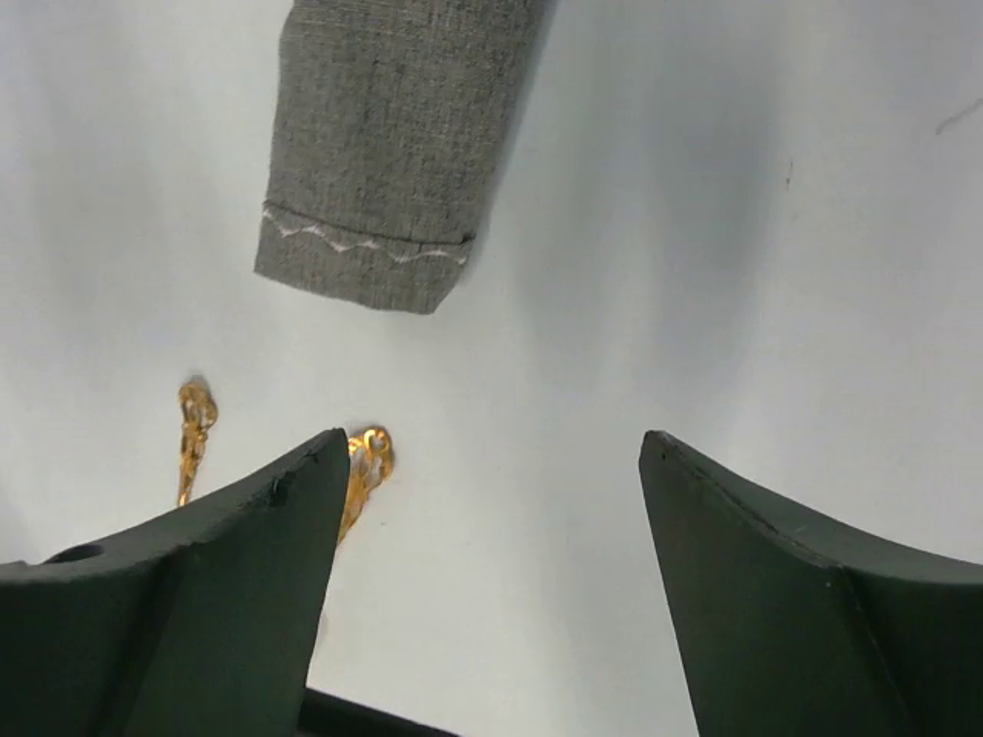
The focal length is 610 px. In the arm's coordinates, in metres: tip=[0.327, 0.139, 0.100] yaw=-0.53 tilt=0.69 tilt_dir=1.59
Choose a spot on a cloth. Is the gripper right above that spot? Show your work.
Cloth: pixel (401, 88)
Spot straight below the gripper: (594, 341)
Error right in the picture ≈ -0.061 m
Error up in the picture ≈ 0.092 m
Picture right, in the arm's axes = (cos(yaw), sin(yaw)) = (cos(-0.53), sin(-0.53)) = (0.863, -0.506)
Picture up, in the arm's axes = (-sin(yaw), cos(yaw)) = (0.506, 0.863)
Move = error right · picture right + error up · picture up = -0.061 · (0.863, -0.506) + 0.092 · (0.506, 0.863) = (-0.006, 0.110) m
Target = tip + move = (0.327, 0.139) + (-0.006, 0.110) = (0.321, 0.249) m
Length of the move = √((-0.006)² + 0.110²) = 0.110 m
Lined up (within 0.02 m)? 0.110 ≥ 0.02, so no
